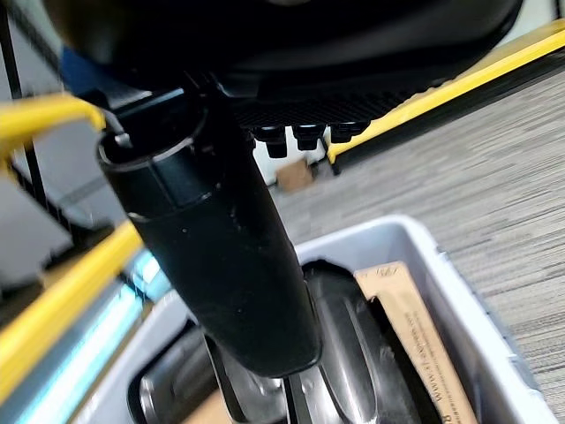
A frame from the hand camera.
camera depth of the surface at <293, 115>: 3 inches
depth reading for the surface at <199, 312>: 3 inches
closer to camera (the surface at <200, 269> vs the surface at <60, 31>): The surface at <60, 31>
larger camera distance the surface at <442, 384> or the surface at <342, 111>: The surface at <442, 384>
